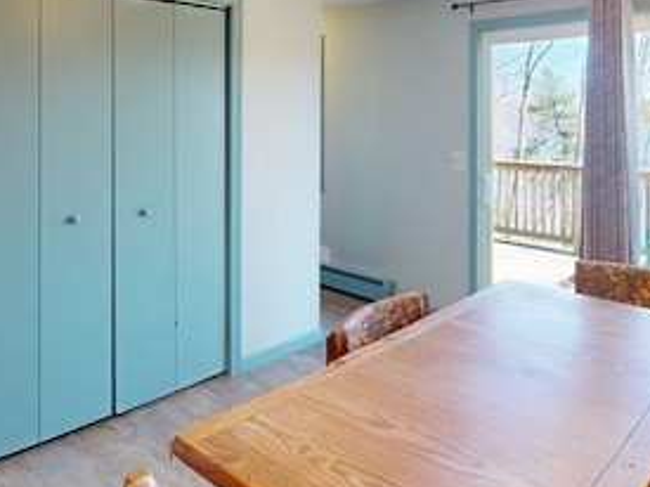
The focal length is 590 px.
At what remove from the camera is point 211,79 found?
3.07m

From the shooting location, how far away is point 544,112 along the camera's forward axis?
3569 millimetres

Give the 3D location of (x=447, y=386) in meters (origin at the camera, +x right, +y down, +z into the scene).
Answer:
(0.31, 0.34, 1.45)

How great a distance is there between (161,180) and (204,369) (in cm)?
103

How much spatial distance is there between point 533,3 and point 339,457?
9.80ft

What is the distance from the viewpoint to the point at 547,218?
4161 mm

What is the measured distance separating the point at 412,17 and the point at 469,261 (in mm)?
1733

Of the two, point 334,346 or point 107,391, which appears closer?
point 334,346

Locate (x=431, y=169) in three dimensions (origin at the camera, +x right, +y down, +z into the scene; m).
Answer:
(0.76, -0.52, 3.96)

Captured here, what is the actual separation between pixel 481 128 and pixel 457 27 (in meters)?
0.70

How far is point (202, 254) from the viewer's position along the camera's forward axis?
320 cm

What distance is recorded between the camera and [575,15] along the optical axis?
9.96 feet

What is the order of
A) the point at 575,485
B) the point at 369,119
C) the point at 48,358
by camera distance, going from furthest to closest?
the point at 369,119, the point at 48,358, the point at 575,485

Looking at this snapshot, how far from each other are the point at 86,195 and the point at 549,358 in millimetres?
2096

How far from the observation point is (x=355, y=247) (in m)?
4.68

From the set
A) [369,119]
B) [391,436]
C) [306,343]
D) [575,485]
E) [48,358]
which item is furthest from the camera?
[369,119]

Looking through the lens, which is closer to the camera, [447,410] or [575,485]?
[575,485]

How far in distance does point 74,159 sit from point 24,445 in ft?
3.96

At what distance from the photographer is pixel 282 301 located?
3.59 meters

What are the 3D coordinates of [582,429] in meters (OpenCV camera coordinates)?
(0.55, 0.39, 1.21)

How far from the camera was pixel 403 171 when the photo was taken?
4.17 meters

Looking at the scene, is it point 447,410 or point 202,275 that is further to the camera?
point 202,275

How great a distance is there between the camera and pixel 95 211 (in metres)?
2.79
